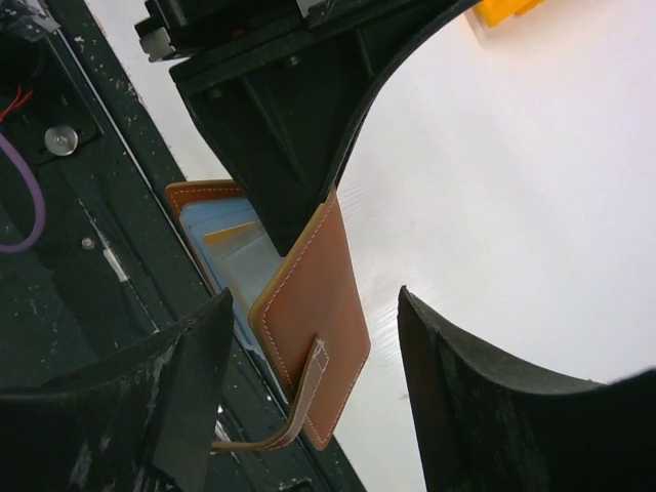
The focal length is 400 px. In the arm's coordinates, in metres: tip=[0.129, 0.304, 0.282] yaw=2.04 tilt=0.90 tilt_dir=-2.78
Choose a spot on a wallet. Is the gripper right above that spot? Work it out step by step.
Wallet: pixel (299, 318)
Spot straight below the gripper: (313, 300)
Gap right in the image ≈ -0.005 m
Gap up in the image ≈ -0.006 m
Image right, in the arm's axes = (cos(yaw), sin(yaw)) = (cos(2.04), sin(2.04)) = (-0.452, 0.892)
Image up, in the arm's axes = (-sin(yaw), cos(yaw)) = (-0.892, -0.452)
Move = gap right × image right + gap up × image up = -0.005 × (-0.452, 0.892) + (-0.006) × (-0.892, -0.452) = (0.008, -0.002) m
New position = tip + move = (0.129, 0.304) + (0.008, -0.002) = (0.137, 0.302) m
Distance to move = √(0.008² + (-0.002)²) = 0.008 m
Lined up (within 0.02 m)? 0.008 < 0.02, so yes
